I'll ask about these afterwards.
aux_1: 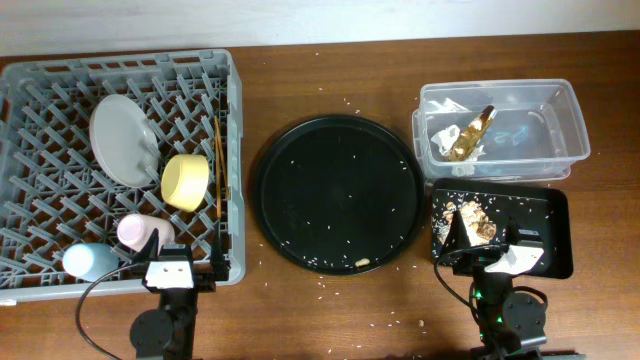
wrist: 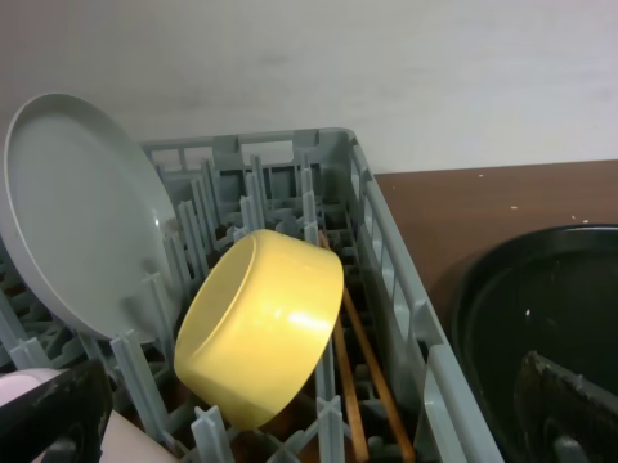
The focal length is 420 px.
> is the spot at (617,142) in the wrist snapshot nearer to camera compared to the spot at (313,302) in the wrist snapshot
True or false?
false
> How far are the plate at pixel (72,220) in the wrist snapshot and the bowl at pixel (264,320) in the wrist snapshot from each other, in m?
I get 0.176 m.
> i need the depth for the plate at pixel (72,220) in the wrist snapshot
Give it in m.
I'd estimate 0.289 m.
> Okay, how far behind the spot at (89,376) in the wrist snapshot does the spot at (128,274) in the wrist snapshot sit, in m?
Roughly 0.236 m farther from the camera.
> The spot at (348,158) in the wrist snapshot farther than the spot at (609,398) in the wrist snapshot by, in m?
It's 0.395 m deeper.
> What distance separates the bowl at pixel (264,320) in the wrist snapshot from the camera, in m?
Roughly 0.197 m.
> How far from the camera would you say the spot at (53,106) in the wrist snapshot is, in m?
That's 0.279 m.
